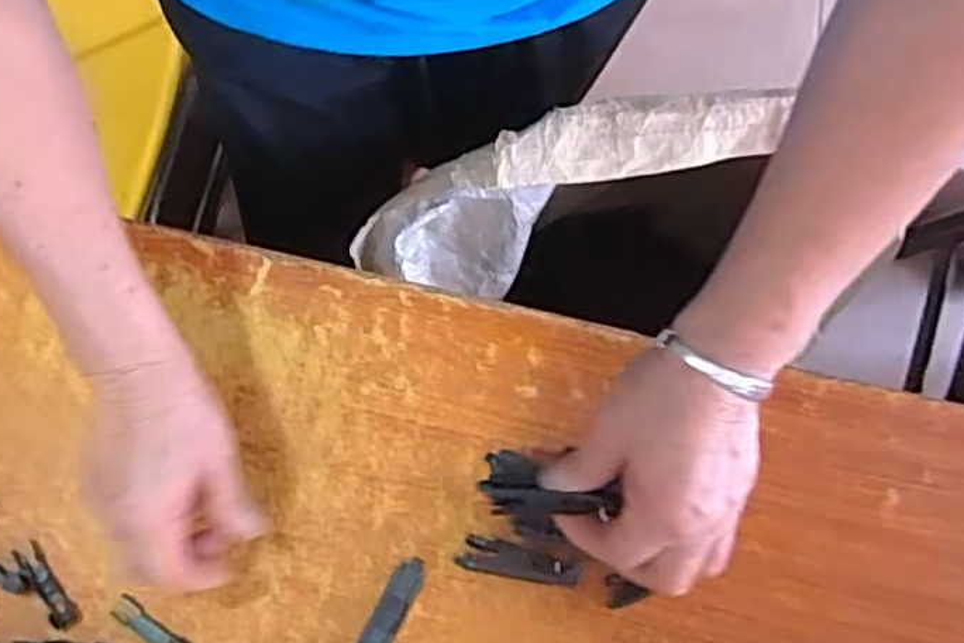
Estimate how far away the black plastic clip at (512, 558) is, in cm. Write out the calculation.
Edge pixels: (456, 554), (584, 570)
Physical size ≈ 7.7 cm
Size in the image = √((584 − 456)² + (570 − 554)²) = 129 px
Focal length ≈ 850 px
Depth = focal length × physical size / size in the image = 850 × 7.7 / 129 = 50.7 cm
